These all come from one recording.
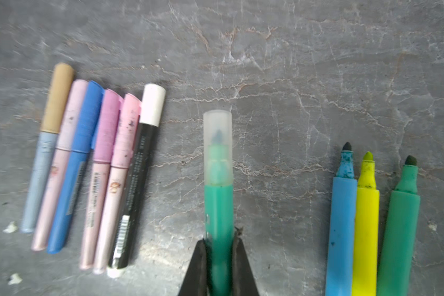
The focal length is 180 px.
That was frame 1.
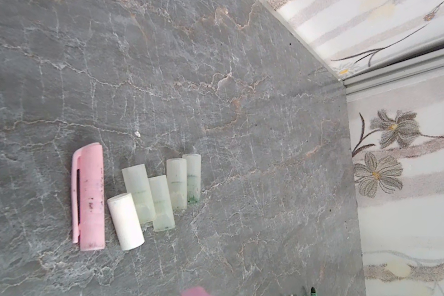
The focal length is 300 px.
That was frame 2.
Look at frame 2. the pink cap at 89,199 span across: 18 mm
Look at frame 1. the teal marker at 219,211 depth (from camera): 85 mm
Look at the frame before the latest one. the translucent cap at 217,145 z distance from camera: 88 mm
